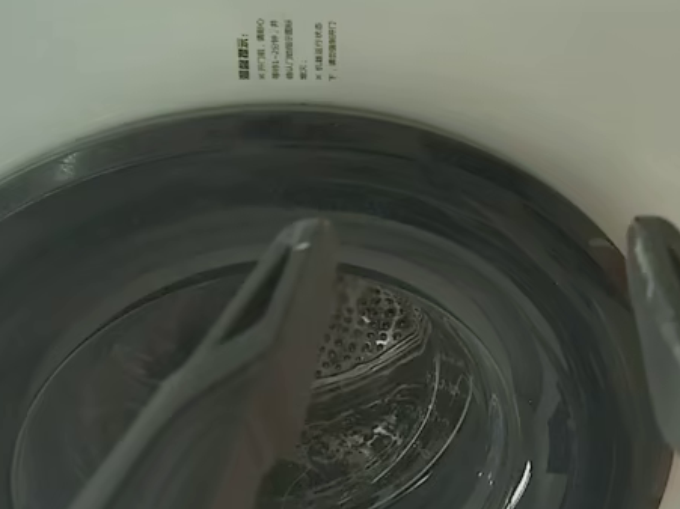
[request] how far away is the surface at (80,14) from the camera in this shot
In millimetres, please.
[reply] about 374 millimetres
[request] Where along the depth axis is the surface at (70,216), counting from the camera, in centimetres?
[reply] about 40.3 centimetres
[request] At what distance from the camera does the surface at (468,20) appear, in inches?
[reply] about 15.1 inches
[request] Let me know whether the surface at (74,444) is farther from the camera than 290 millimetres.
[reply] yes
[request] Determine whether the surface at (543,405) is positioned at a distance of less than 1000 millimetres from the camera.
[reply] yes
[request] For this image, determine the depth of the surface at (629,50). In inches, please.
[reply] about 15.4 inches
